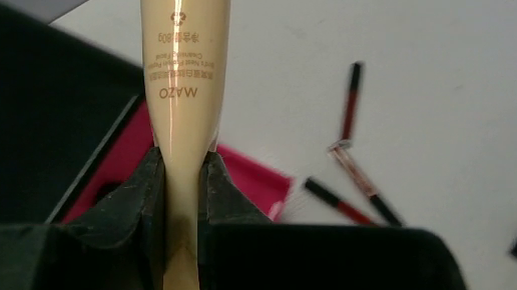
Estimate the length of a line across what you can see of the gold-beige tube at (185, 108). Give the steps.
Real span: about 2.4 cm
Opposite edges: (148, 108), (220, 108)
Span in the image = 220 - 148 = 72 px
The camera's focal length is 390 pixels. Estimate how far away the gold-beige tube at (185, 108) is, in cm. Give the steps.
Depth = focal length * real span / span in the image = 390 * 2.4 / 72 = 13.0 cm
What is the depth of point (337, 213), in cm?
39.3
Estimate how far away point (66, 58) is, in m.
0.288
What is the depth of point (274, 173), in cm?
32.8
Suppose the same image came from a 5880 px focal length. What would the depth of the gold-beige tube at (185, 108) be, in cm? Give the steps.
Depth = focal length * real span / span in the image = 5880 * 2.4 / 72 = 196.0 cm
